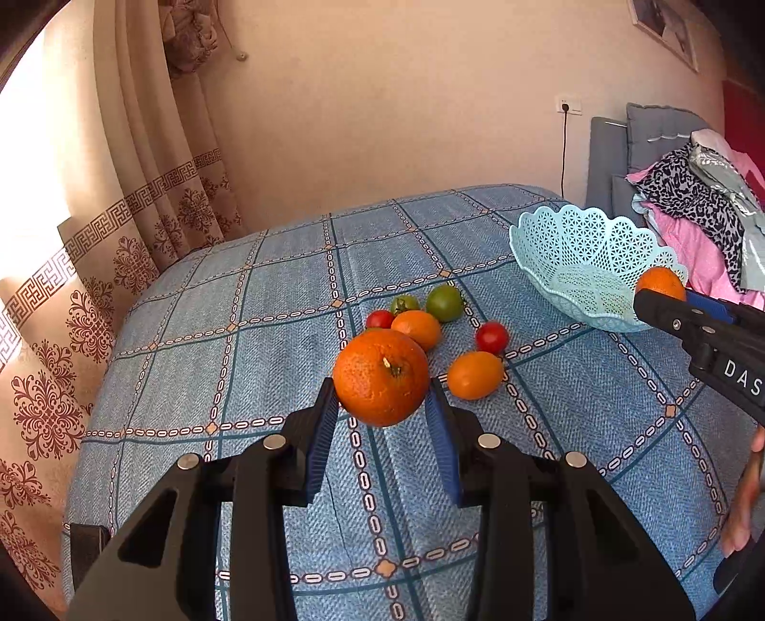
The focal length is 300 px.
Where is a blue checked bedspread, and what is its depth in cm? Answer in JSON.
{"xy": [232, 341], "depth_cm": 29.3}
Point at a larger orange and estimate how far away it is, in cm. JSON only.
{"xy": [381, 376], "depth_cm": 10.2}
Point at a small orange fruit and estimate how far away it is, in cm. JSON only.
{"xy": [420, 326], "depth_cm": 23.9}
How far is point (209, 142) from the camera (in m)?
0.804
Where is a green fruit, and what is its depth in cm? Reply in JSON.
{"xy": [444, 300], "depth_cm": 26.5}
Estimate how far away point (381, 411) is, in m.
0.102
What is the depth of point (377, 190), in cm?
112.5
